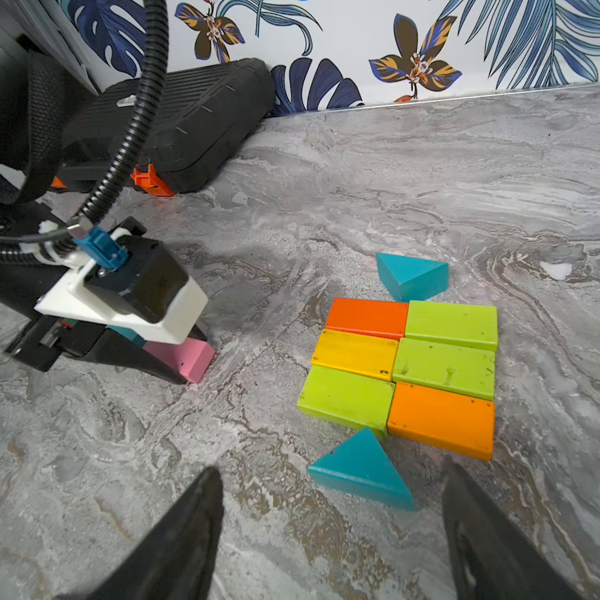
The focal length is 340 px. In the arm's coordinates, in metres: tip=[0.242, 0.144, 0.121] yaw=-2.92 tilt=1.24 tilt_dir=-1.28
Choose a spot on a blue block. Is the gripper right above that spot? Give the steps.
Blue block: at (414, 278)
Going straight down, the gripper lands at: (381, 557)
Offset right in the picture ≈ 0.042 m
Offset up in the picture ≈ 0.155 m
Picture right, in the arm's axes = (cos(yaw), sin(yaw)) = (cos(-2.92), sin(-2.92)) = (-0.976, -0.220)
Picture up, in the arm's axes = (-sin(yaw), cos(yaw)) = (0.220, -0.976)
Move = offset right · picture right + offset up · picture up = 0.042 · (-0.976, -0.220) + 0.155 · (0.220, -0.976) = (-0.007, -0.161) m
Target = tip + move = (0.242, 0.144) + (-0.007, -0.161) = (0.235, -0.017) m
Length of the move = √((-0.007)² + (-0.161)²) = 0.161 m
Lined up (within 0.02 m)? 0.161 ≥ 0.02, so no
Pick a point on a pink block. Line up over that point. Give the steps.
Pink block: at (190, 355)
Going straight down, the gripper lands at: (381, 557)
Offset right in the picture ≈ -0.142 m
Offset up in the picture ≈ 0.126 m
Picture right, in the arm's axes = (cos(yaw), sin(yaw)) = (cos(-2.92), sin(-2.92)) = (-0.976, -0.220)
Picture up, in the arm's axes = (-sin(yaw), cos(yaw)) = (0.220, -0.976)
Move = offset right · picture right + offset up · picture up = -0.142 · (-0.976, -0.220) + 0.126 · (0.220, -0.976) = (0.166, -0.092) m
Target = tip + move = (0.242, 0.144) + (0.166, -0.092) = (0.408, 0.052) m
Length of the move = √(0.166² + (-0.092)²) = 0.190 m
Lined up before the move (within 0.02 m)? 0.190 ≥ 0.02, so no
